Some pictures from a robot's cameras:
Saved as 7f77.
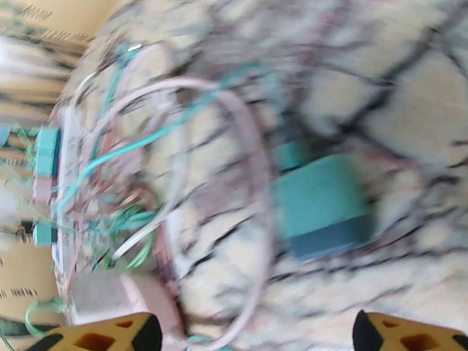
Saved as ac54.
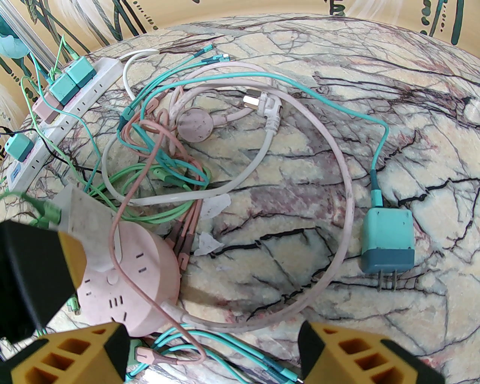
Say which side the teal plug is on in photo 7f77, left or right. right
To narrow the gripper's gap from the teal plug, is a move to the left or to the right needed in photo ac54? right
